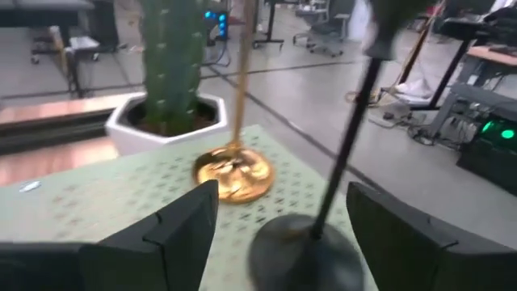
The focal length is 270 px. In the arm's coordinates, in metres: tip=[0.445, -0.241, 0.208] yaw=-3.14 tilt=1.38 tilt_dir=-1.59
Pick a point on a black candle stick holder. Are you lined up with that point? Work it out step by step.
Black candle stick holder: at (311, 234)
Going straight down, the gripper lands at: (266, 274)
Error right in the image ≈ 0.022 m
Error up in the image ≈ 0.015 m
Image right, in the arm's axes = (cos(yaw), sin(yaw)) = (cos(-3.14), sin(-3.14)) = (-1.000, -0.002)
Image up, in the arm's axes = (-sin(yaw), cos(yaw)) = (0.002, -1.000)
Move = error right × image right + error up × image up = 0.022 × (-1.000, -0.002) + 0.015 × (0.002, -1.000) = (-0.022, -0.015) m
Target = tip + move = (0.445, -0.241) + (-0.022, -0.015) = (0.423, -0.256) m
Length of the move = √((-0.022)² + (-0.015)²) = 0.027 m
Lined up (within 0.02 m)? 0.027 ≥ 0.02, so no
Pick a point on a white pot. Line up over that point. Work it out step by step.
White pot: at (136, 141)
Going straight down, the gripper lands at: (266, 274)
Error right in the image ≈ -0.132 m
Error up in the image ≈ 0.154 m
Image right, in the arm's axes = (cos(yaw), sin(yaw)) = (cos(-3.14), sin(-3.14)) = (-1.000, -0.002)
Image up, in the arm's axes = (-sin(yaw), cos(yaw)) = (0.002, -1.000)
Move = error right × image right + error up × image up = -0.132 × (-1.000, -0.002) + 0.154 × (0.002, -1.000) = (0.132, -0.154) m
Target = tip + move = (0.445, -0.241) + (0.132, -0.154) = (0.577, -0.395) m
Length of the move = √(0.132² + (-0.154)²) = 0.203 m
Lined up before the move (within 0.02 m)? 0.203 ≥ 0.02, so no
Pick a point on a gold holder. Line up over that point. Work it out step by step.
Gold holder: at (234, 175)
Going straight down, the gripper lands at: (266, 274)
Error right in the image ≈ -0.024 m
Error up in the image ≈ 0.074 m
Image right, in the arm's axes = (cos(yaw), sin(yaw)) = (cos(-3.14), sin(-3.14)) = (-1.000, -0.002)
Image up, in the arm's axes = (-sin(yaw), cos(yaw)) = (0.002, -1.000)
Move = error right × image right + error up × image up = -0.024 × (-1.000, -0.002) + 0.074 × (0.002, -1.000) = (0.024, -0.074) m
Target = tip + move = (0.445, -0.241) + (0.024, -0.074) = (0.469, -0.315) m
Length of the move = √(0.024² + (-0.074)²) = 0.078 m
Lined up before the move (within 0.02 m)? 0.078 ≥ 0.02, so no
